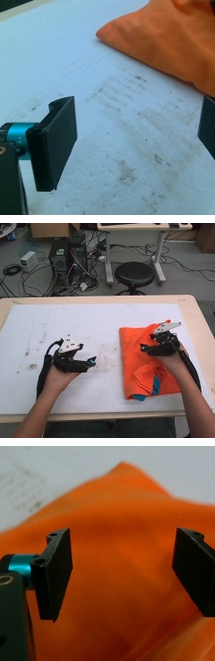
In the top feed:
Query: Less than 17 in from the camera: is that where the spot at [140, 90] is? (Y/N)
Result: Y
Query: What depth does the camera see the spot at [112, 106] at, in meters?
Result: 0.207
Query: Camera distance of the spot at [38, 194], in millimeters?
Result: 154
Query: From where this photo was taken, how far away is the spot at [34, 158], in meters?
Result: 0.076
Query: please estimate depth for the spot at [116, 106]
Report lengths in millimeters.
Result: 207
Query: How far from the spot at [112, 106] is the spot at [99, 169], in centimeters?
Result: 6.9
